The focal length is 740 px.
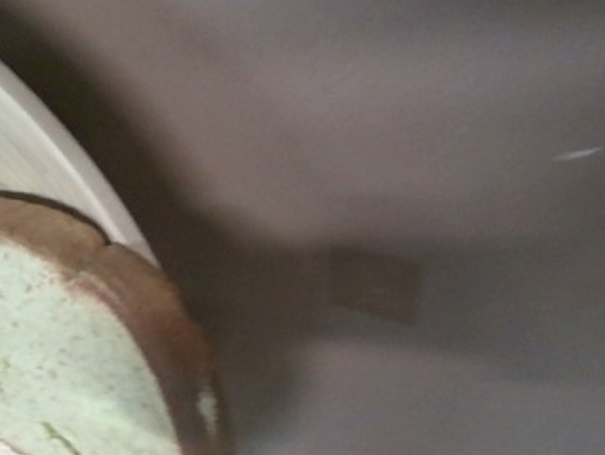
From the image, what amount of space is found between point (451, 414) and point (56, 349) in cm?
12.8

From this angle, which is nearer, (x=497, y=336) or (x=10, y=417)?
(x=497, y=336)

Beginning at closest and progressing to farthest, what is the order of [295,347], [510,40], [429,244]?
[510,40] → [429,244] → [295,347]

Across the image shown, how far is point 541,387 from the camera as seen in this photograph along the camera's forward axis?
22.6 cm

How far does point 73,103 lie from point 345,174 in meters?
0.098

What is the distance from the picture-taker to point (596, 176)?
194mm

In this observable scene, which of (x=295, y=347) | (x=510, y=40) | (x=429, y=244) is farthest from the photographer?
(x=295, y=347)

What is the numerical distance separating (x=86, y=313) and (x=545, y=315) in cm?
13.0

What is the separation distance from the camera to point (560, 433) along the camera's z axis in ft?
0.757

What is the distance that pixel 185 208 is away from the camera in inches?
9.83

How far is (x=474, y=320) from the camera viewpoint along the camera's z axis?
0.740 ft

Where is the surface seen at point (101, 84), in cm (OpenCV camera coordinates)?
(-6.6, -4.7, 24.1)

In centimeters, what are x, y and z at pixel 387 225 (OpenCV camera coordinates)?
(2.5, 0.0, 22.3)

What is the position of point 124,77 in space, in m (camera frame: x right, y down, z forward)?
(-0.058, -0.048, 0.236)

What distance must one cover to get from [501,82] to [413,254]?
0.188 ft

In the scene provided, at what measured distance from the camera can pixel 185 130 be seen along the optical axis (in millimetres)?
236

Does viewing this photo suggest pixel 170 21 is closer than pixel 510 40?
No

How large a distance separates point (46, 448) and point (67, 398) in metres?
0.040

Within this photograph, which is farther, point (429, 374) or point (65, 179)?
point (429, 374)

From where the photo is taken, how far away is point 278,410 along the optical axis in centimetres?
27.2

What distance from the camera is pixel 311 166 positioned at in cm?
22.5

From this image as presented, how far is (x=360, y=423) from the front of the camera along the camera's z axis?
0.260 meters

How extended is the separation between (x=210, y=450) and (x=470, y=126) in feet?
0.373
